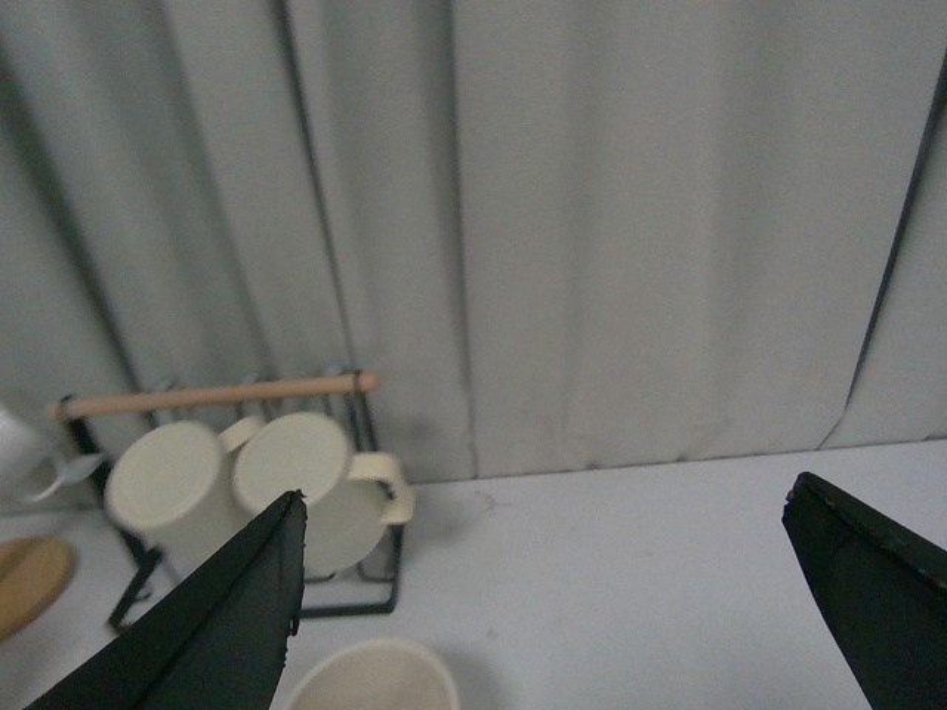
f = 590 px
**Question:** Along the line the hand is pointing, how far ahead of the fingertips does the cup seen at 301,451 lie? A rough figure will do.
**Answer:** About 9 in, forward only.

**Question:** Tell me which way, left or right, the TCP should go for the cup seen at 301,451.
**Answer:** left

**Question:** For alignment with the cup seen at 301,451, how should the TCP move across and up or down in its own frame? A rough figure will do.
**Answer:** You'd move 5 in to the left and 7 in down.

